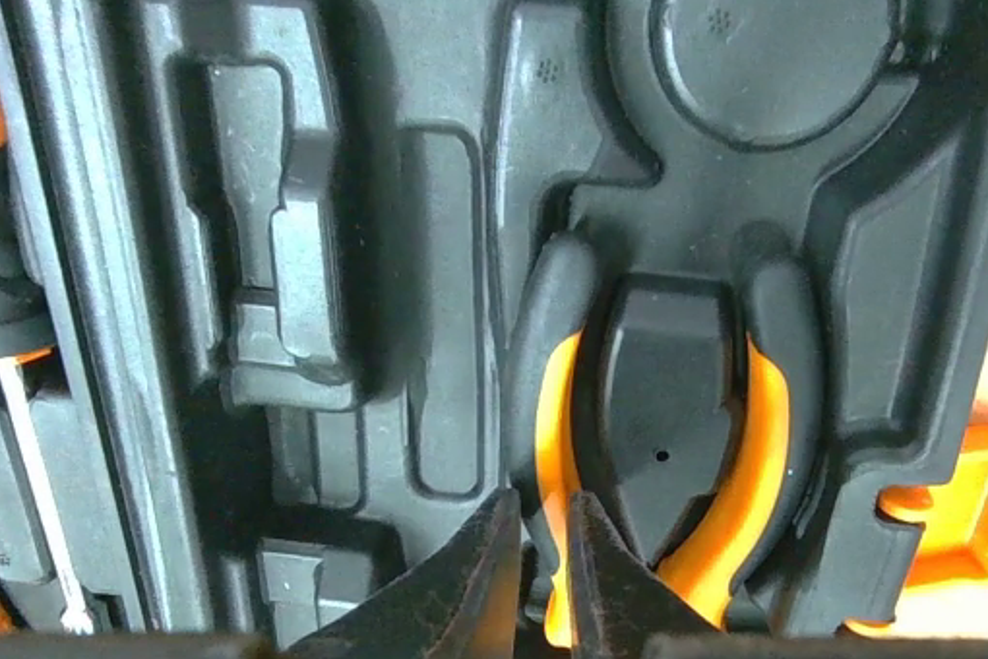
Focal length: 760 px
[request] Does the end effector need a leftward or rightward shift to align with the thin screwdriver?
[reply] Left
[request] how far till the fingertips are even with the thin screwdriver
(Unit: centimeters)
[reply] ~2 centimeters
